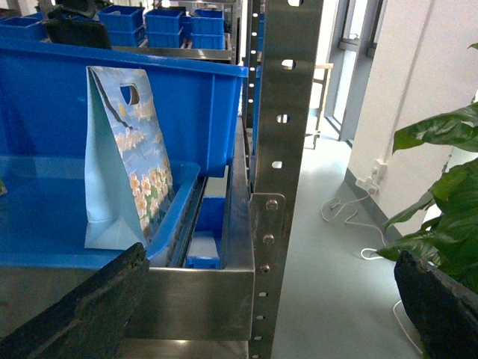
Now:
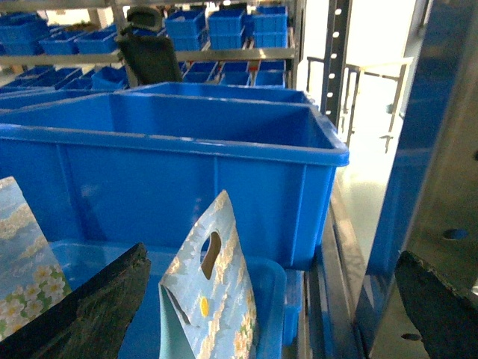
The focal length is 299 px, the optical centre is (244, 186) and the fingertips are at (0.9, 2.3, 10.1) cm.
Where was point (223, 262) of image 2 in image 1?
[141, 113]
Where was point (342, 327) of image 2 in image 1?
[241, 188]
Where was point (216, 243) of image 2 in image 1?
[135, 96]
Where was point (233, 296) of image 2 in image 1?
[150, 144]
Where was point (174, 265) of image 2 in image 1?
[98, 67]
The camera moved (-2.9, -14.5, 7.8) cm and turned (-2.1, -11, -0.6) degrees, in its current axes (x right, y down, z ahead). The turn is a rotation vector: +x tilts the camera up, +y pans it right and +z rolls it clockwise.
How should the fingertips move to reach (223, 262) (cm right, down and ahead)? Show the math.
Match in image 1: (141, 113)
Lens distortion: small
With the camera's turn undone = (141, 113) rotated by (2.1, 11, 0.6) degrees = (202, 104)
Parallax in y = 104 - 262 = -158 px
Pixels from centre = 104 - 186 = -82 px
Depth = (focal length * move down - pixels from centre * move ahead) / parallax = (299 * (-14.5) - (-82) * 7.8) / (-158) = (-4335.5 - (-639.6)) / (-158) = -3695.9 / (-158) = 23.4 cm
Right of the camera = (x - centre x) * depth / focal length = (223 - 244) * 23.4 / 299 = -1.6 cm
Down from the camera = (y - centre y) * depth / focal length = (262 - 186) * 23.4 / 299 = 5.9 cm
From the fingertips = (right, down, depth) - fingertips = (-1.6, 5.9, 23.4) - (0.9, 2.3, 10.1) = (-2.5, 3.6, 13.3) cm
Between the fingers? no
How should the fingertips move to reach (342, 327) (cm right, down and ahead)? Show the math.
Match in image 1: (241, 188)
Lens distortion: small
With the camera's turn undone = (241, 188) rotated by (2.1, 11, 0.6) degrees = (299, 177)
Parallax in y = 177 - 327 = -150 px
Pixels from centre = 177 - 186 = -9 px
Depth = (focal length * move down - pixels from centre * move ahead) / parallax = (299 * (-14.5) - (-9) * 7.8) / (-150) = (-4335.5 - (-70.2)) / (-150) = -4265.3 / (-150) = 28.4 cm
Right of the camera ~ 9.4 cm
Down from the camera ~ 13.6 cm
From the fingertips = (right, down, depth) - fingertips = (9.4, 13.6, 28.4) - (0.9, 2.3, 10.1) = (8.5, 11.3, 18.3) cm
Between the fingers? no
